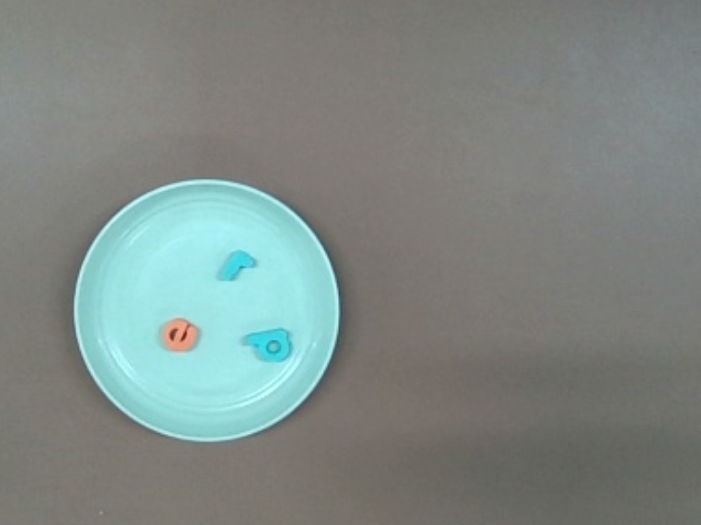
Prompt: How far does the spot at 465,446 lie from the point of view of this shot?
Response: 58.8 cm.

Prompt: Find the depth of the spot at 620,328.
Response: 59.5 cm.

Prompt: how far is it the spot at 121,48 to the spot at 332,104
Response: 16.5 cm.

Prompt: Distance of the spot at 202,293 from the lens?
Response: 54.6 cm.

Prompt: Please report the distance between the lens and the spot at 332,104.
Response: 55.1 cm.

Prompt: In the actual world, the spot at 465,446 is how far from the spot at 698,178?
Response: 27.7 cm.

